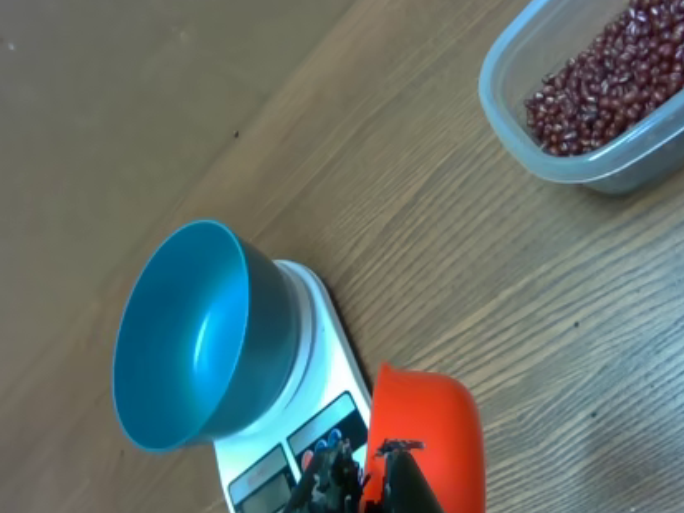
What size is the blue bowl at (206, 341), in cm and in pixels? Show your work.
Actual size ≈ 15.8 cm
Opposite edges: (160, 450), (246, 244)
Size in pixels = √((246 - 160)² + (450 - 244)²) = 223 px
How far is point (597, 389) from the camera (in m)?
0.293
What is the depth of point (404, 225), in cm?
41.4
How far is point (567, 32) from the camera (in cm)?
31.6
